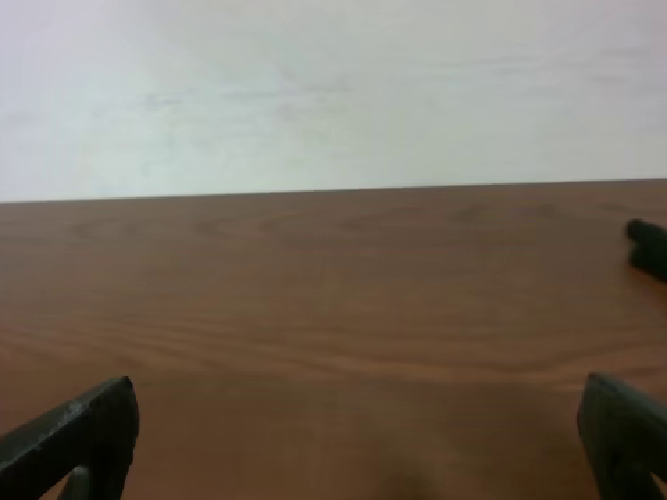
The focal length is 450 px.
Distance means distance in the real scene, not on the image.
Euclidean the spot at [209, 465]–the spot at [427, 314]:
0.198 m
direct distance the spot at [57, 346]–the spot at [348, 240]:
0.294 m
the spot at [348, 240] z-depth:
0.501 m
